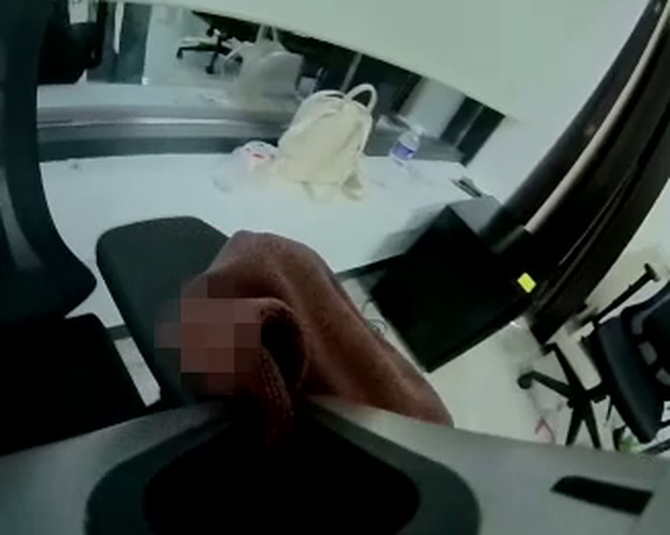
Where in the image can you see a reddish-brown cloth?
(336,342)

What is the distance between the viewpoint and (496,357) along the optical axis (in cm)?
143.1

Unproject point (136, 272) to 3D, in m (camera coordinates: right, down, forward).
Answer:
(-0.101, 0.004, 0.138)

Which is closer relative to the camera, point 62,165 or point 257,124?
point 62,165

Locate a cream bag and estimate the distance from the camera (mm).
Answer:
(325, 138), 716 mm

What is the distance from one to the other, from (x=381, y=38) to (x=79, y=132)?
2.341 feet

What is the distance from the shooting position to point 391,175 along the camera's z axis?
111.0cm

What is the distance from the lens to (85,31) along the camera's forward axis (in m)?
0.713

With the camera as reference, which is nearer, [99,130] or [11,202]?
[11,202]

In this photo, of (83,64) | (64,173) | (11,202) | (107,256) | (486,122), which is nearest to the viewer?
(107,256)

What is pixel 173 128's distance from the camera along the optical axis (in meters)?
0.643

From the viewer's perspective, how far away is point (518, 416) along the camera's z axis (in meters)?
1.261

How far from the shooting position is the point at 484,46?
0.795 meters

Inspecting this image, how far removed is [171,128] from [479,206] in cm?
99.5

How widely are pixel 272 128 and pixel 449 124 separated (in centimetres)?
115.0

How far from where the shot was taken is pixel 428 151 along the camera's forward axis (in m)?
1.402

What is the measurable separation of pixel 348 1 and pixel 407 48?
0.228 metres

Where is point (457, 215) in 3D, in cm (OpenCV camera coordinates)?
(36.6, -15.1, 91.3)

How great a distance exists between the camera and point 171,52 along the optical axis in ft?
6.237
